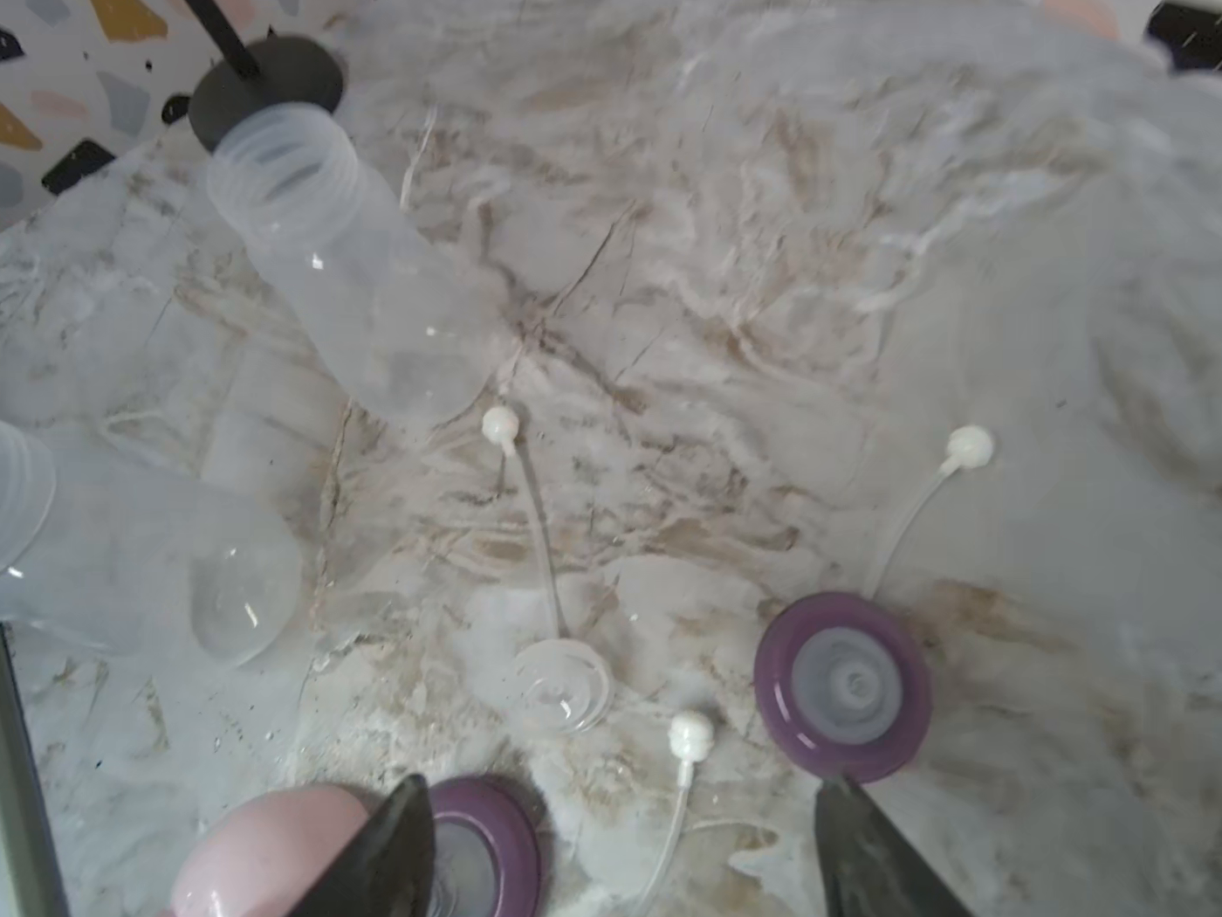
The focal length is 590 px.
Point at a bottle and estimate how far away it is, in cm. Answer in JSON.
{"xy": [404, 334], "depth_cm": 26.5}
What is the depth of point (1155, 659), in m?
0.238
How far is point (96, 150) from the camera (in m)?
0.494
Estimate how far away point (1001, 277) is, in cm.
31.3
